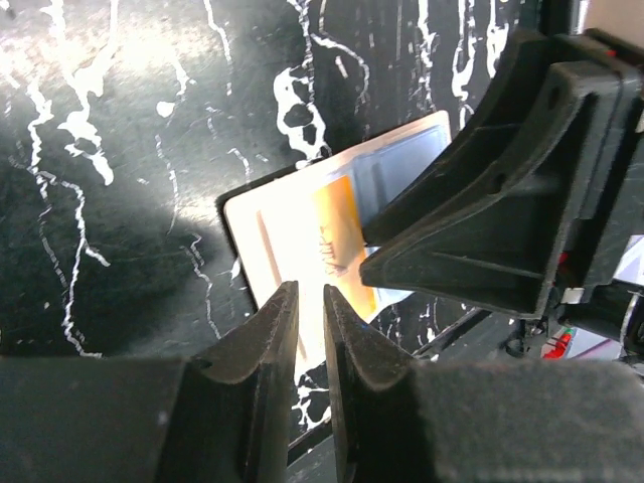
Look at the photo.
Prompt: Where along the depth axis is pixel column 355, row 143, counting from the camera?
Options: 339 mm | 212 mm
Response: 212 mm

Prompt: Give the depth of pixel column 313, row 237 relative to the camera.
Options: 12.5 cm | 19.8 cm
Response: 19.8 cm

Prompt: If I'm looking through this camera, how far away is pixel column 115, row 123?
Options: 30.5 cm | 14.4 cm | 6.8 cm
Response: 14.4 cm

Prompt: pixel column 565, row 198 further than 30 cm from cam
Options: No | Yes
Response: No

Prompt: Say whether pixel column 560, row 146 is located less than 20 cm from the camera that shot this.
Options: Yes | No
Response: Yes

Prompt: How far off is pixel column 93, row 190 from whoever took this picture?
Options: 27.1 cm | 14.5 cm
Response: 14.5 cm

